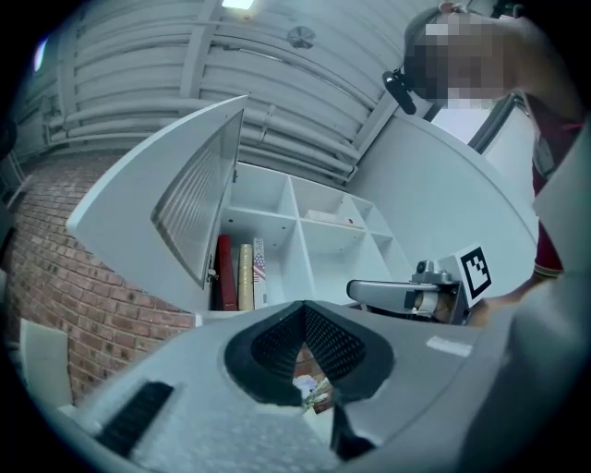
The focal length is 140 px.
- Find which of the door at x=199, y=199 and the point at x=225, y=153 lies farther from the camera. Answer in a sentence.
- Comparing the door at x=199, y=199 with the point at x=225, y=153, the object at greater depth is the point at x=225, y=153.
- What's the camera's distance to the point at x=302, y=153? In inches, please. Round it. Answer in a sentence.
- The image puts the point at x=302, y=153 at a depth of 46 inches.
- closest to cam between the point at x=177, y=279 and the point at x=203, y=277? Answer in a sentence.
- Looking at the point at x=177, y=279 and the point at x=203, y=277, what sits nearer the lens is the point at x=177, y=279.
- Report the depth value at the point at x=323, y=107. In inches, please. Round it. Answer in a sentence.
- In camera coordinates, the point at x=323, y=107 has a depth of 45 inches.
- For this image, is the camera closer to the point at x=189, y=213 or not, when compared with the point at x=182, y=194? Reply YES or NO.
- NO.
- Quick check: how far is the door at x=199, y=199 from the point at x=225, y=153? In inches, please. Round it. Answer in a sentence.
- The straight-line distance between the door at x=199, y=199 and the point at x=225, y=153 is 8 inches.
